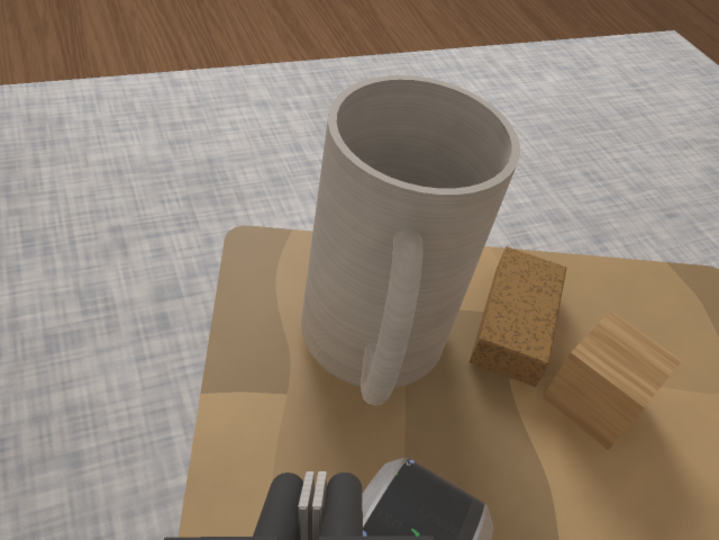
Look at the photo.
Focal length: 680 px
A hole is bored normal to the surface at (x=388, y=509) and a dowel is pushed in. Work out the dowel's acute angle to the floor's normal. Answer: 14°
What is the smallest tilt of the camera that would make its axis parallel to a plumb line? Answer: 43°
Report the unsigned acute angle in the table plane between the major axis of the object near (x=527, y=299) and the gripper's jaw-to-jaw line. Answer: 71°
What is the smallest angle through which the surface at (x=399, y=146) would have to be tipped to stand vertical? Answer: 0°
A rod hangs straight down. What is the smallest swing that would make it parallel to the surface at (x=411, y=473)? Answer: 50°
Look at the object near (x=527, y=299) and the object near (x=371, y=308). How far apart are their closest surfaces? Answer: 13 mm
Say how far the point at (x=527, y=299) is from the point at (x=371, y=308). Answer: 97 mm
